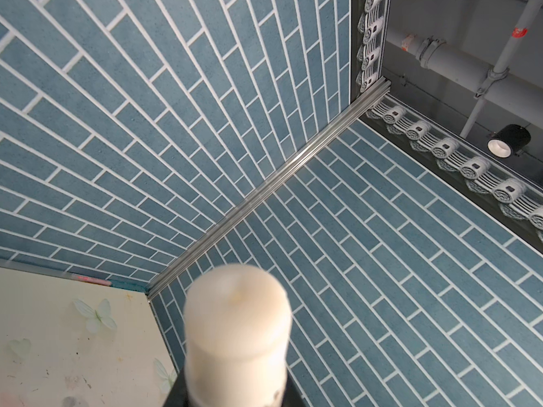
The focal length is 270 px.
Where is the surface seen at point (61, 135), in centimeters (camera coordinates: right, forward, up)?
(-33.9, 40.0, 10.3)

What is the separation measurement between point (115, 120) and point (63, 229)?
25.3cm

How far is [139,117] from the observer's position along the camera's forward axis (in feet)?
1.53

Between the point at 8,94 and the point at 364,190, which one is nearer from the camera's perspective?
the point at 8,94

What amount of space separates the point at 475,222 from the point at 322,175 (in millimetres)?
365

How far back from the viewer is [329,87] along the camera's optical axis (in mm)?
750

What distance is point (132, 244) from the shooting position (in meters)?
0.67

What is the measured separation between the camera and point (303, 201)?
829mm

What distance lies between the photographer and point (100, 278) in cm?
68.1

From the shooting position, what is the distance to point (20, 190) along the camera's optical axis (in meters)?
0.41

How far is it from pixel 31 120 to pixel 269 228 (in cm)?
60.8

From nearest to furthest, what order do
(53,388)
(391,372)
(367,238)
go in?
(53,388)
(391,372)
(367,238)

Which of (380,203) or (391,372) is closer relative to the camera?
(391,372)

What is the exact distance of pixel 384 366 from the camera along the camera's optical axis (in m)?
0.64

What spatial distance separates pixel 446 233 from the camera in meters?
0.71

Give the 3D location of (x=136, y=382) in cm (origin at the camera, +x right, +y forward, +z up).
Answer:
(-29.6, 54.7, -36.6)

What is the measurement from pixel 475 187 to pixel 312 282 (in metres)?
0.43

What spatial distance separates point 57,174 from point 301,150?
638 millimetres

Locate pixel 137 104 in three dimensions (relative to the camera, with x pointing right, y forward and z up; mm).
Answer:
(-234, 451, 159)

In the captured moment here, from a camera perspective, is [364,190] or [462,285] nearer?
[462,285]

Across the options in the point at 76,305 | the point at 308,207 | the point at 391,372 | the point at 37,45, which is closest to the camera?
the point at 37,45

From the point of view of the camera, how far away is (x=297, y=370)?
26.68 inches

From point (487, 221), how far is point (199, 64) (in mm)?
700
